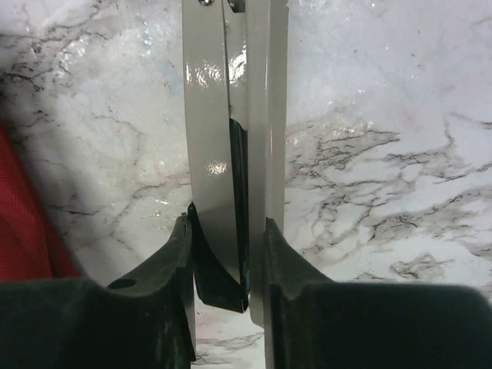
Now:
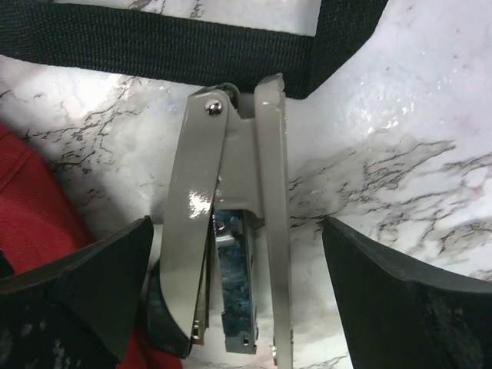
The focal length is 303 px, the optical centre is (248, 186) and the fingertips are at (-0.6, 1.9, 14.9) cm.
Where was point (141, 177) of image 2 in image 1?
[98, 108]
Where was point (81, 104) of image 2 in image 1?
[47, 13]
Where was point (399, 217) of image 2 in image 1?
[341, 198]
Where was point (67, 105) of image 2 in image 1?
[30, 10]
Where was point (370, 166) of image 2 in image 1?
[323, 142]
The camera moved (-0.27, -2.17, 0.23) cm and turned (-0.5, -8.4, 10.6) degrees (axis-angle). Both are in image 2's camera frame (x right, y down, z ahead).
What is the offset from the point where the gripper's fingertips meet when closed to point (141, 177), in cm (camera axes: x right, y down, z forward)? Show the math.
Same point in image 1: (98, 108)
Lens distortion: small
With the camera's turn undone = (98, 108) rotated by (0.5, 8.4, -10.6) degrees = (138, 133)
Shift in y = 133 - 177 = -44 px
Pixels from centre = 133 - 186 = -53 px
Depth = (focal length · move down - pixels from centre · move ahead) / shift = (303 · (-2.17) - (-53) · 0.23) / (-44) = (-657.51 - (-12.19)) / (-44) = -645.32 / (-44) = 14.7 cm
Right of the camera = (x - centre x) · depth / focal length = (141 - 248) · 14.7 / 303 = -5.2 cm
Down from the camera = (y - centre y) · depth / focal length = (177 - 186) · 14.7 / 303 = -0.4 cm
From the fingertips = (right, down, depth) - fingertips = (-5.2, -0.4, 14.7) - (-0.6, 1.9, 14.9) = (-4.6, -2.3, -0.2) cm
Between the fingers? no
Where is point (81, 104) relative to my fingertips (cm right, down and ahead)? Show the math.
Same point in image 1: (47, 13)
Lens distortion: small
With the camera's turn undone = (47, 13) rotated by (0.5, 8.4, -10.6) degrees = (80, 57)
Shift in y = 57 - 104 = -47 px
Pixels from centre = 57 - 186 = -129 px
Depth = (focal length · move down - pixels from centre · move ahead) / shift = (303 · (-2.17) - (-129) · 0.23) / (-47) = (-657.51 - (-29.67)) / (-47) = -627.84 / (-47) = 13.4 cm
Right of the camera = (x - centre x) · depth / focal length = (81 - 248) · 13.4 / 303 = -7.4 cm
Down from the camera = (y - centre y) · depth / focal length = (104 - 186) · 13.4 / 303 = -3.6 cm
From the fingertips = (right, down, depth) - fingertips = (-7.4, -3.6, 13.4) - (-0.6, 1.9, 14.9) = (-6.8, -5.5, -1.5) cm
Between the fingers? no
